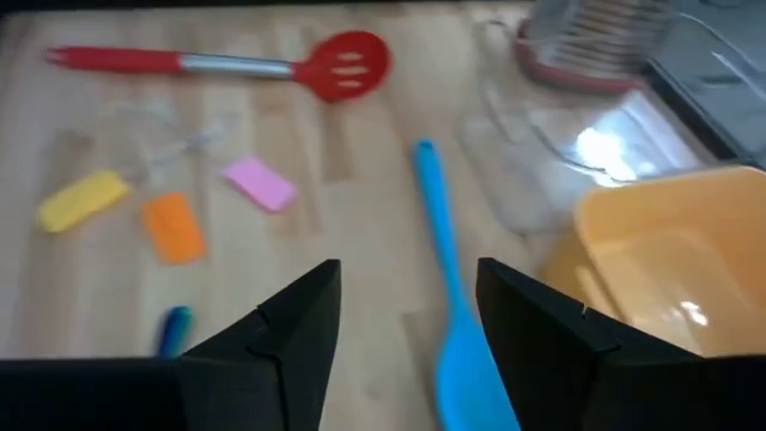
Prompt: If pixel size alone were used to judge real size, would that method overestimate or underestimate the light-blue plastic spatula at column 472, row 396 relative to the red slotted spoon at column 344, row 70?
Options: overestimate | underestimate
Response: overestimate

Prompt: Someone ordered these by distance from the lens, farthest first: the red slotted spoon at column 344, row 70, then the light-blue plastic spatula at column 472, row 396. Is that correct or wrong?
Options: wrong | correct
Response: correct

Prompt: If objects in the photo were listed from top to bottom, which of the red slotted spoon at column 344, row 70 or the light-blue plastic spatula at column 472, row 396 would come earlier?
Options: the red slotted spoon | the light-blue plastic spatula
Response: the red slotted spoon

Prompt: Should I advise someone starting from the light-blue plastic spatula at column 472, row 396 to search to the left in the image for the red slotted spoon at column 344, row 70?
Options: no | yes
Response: yes

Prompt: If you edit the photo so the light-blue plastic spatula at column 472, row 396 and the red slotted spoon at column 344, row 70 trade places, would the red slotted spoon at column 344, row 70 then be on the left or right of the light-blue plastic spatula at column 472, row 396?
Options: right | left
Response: right

